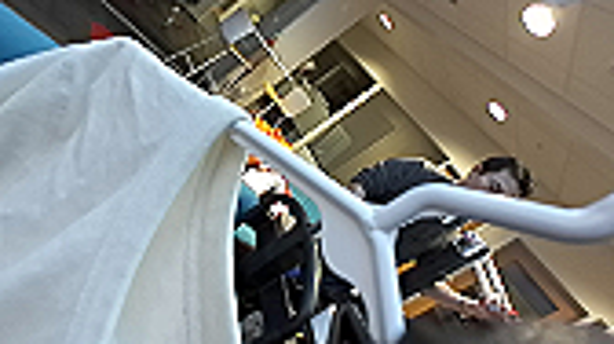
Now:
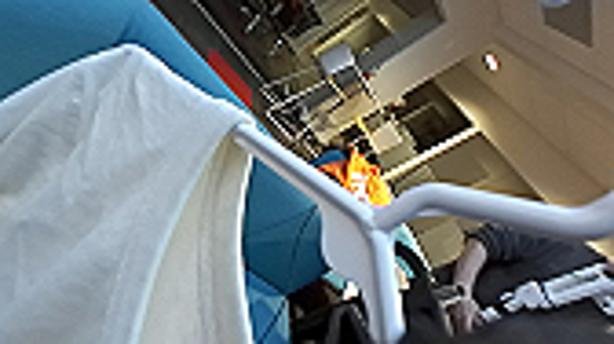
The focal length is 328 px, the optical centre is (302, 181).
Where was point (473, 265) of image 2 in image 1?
hidden
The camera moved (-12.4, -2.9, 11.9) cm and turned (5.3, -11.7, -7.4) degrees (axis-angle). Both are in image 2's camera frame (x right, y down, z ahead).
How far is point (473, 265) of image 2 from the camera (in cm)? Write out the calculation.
Same point in image 1: hidden, so can't triangulate
Depth by eye ~ 106.5 cm
